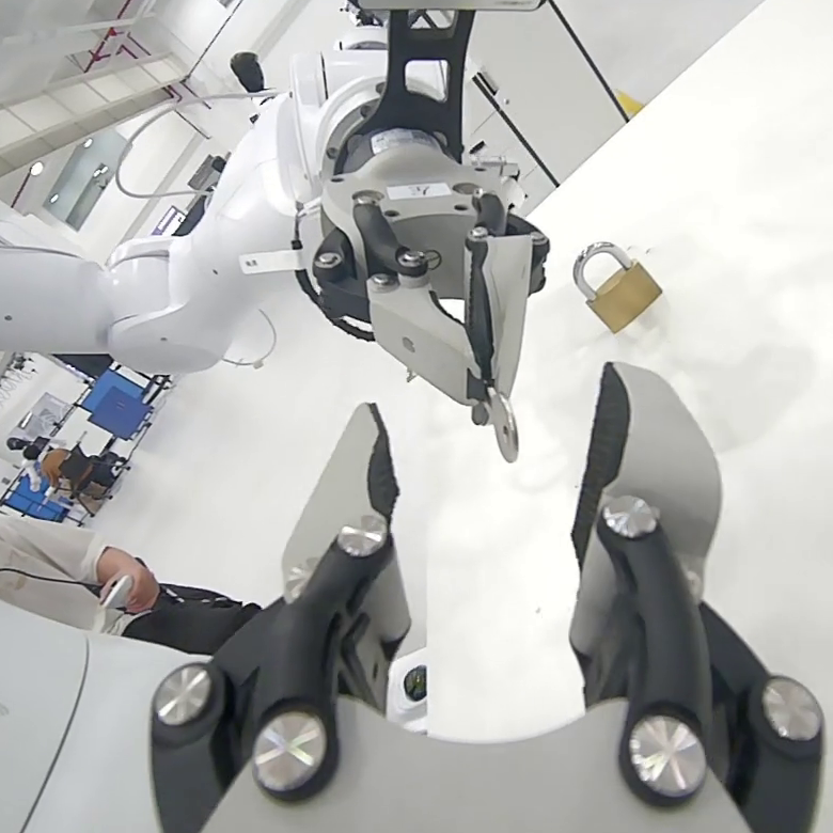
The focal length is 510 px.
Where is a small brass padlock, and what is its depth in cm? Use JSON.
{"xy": [630, 287], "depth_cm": 35.0}
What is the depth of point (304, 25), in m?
5.180
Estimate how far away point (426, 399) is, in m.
0.529
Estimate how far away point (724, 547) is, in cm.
22.6
